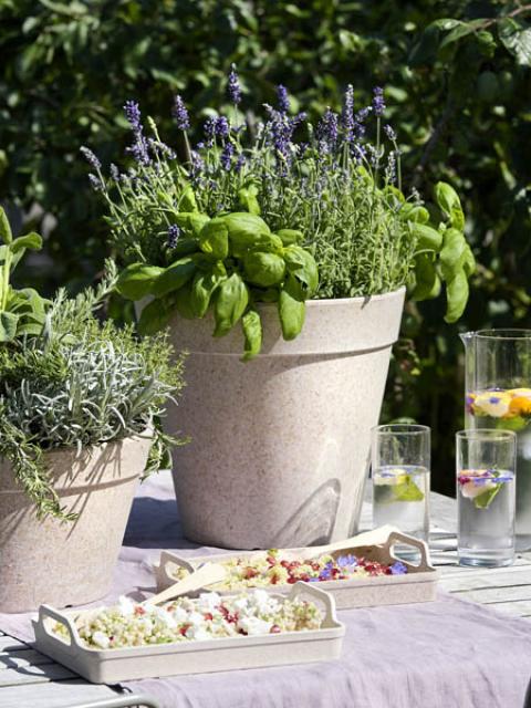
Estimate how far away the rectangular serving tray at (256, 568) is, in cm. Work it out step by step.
Endpoints: (156, 588), (431, 561)
Actual size ≈ 27.2 cm
Size in pixels = √((431 − 156)² + (588 − 561)²) = 276 px
Focal length ≈ 2330 px
Depth = focal length × actual size / size in pixels = 2330 × 27.2 / 276 = 229.6 cm
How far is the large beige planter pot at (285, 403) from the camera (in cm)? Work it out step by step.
Endpoints: (271, 306), (271, 548)
Actual size ≈ 25.7 cm
Size in pixels = 548 − 306 = 242 px
Depth = focal length × actual size / size in pixels = 2330 × 25.7 / 242 = 247.4 cm
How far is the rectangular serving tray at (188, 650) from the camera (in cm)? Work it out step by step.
Endpoints: (37, 648), (341, 621)
Actual size ≈ 27.4 cm
Size in pixels = √((341 − 37)² + (648 − 621)²) = 305 px
Depth = focal length × actual size / size in pixels = 2330 × 27.4 / 305 = 209.3 cm
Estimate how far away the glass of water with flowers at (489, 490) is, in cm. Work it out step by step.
Endpoints: (485, 429), (485, 566)
Actual size ≈ 14.2 cm
Size in pixels = 566 − 429 = 137 px
Depth = focal length × actual size / size in pixels = 2330 × 14.2 / 137 = 241.5 cm
